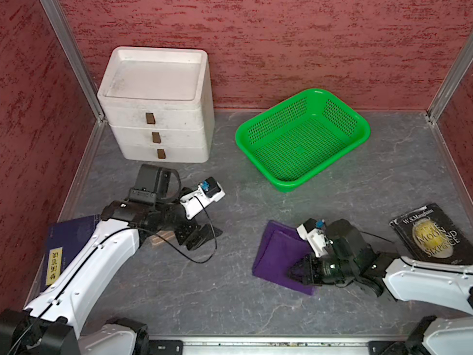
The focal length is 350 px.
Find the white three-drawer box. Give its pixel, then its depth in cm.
(158, 103), 90.3 cm
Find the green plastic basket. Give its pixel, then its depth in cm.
(287, 142), 114.1 cm
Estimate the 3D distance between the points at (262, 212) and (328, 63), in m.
0.517
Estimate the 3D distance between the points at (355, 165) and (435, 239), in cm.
29.9
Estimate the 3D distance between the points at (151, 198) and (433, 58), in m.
0.963
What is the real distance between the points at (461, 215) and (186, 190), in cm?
77.2
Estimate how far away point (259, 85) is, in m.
1.187
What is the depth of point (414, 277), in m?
0.580
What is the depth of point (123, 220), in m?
0.575
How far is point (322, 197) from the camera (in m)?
1.015
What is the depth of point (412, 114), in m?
1.230
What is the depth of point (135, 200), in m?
0.652
